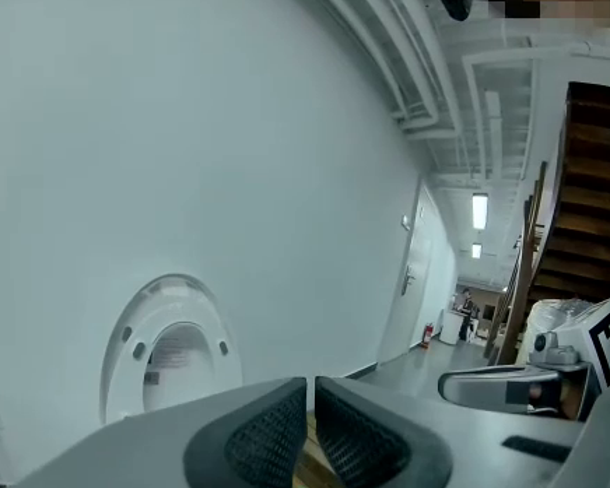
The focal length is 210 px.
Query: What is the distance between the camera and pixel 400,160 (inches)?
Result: 66.6 in
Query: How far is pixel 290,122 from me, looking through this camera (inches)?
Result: 35.0 in
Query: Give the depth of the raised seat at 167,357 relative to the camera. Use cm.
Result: 50.0 cm
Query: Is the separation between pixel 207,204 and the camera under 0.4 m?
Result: No
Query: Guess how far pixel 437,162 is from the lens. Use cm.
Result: 213.9 cm
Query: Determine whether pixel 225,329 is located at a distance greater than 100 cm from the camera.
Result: No
